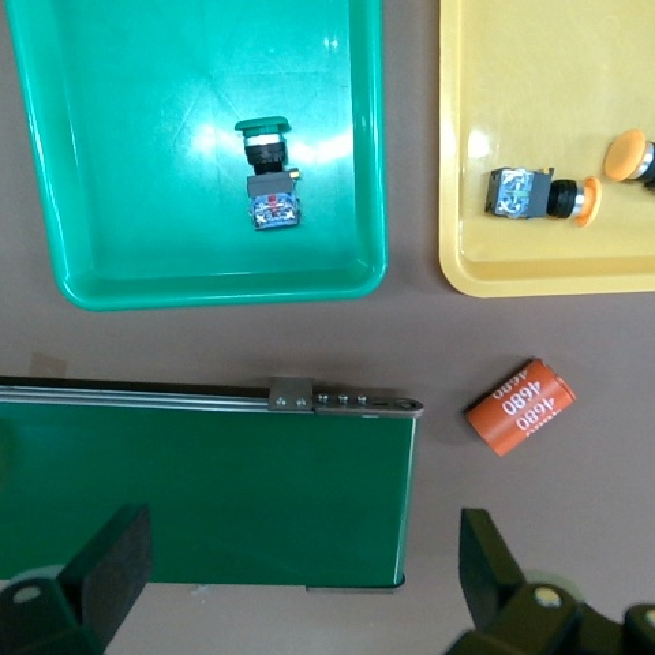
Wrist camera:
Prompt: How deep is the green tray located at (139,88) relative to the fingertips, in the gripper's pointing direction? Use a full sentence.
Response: Along where the gripper points, the separation between its tips and the green tray located at (139,88) is 25.1 cm.

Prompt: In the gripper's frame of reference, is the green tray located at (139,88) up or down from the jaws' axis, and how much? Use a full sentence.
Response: The up/down move of the end effector in its own frame that lines it up with the green tray located at (139,88) is 21.1 cm up.

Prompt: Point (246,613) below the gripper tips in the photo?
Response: Yes.

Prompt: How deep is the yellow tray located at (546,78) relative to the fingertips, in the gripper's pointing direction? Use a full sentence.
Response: Along where the gripper points, the separation between its tips and the yellow tray located at (546,78) is 26.0 cm.

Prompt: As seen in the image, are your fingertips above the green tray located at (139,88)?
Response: No.

